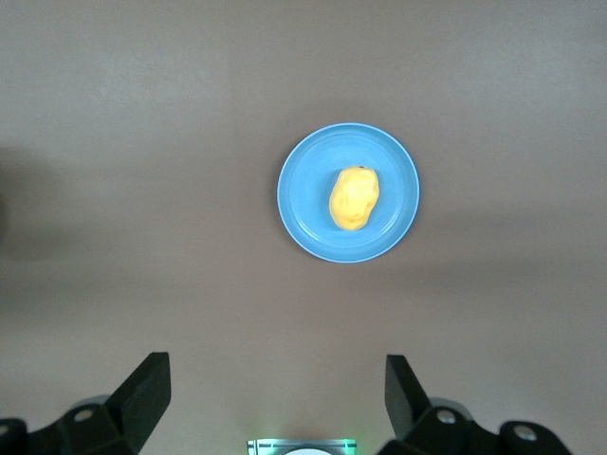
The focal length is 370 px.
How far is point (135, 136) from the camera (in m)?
0.522
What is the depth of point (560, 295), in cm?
56.1
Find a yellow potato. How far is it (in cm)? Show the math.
Location: (354, 198)
Endpoints: (341, 228), (366, 167)
Size in the image = √((366 − 341)² + (228 − 167)²) = 66 px
Actual size ≈ 8.8 cm
Depth = focal length × actual size ÷ size in the image = 370 × 8.8 ÷ 66 = 49.3 cm
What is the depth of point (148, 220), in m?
0.551
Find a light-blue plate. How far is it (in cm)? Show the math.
Location: (303, 198)
Endpoints: (277, 192), (420, 192)
Size in the image = 420 − 277 = 143 px
Actual size ≈ 20.1 cm
Depth = focal length × actual size ÷ size in the image = 370 × 20.1 ÷ 143 = 52.0 cm
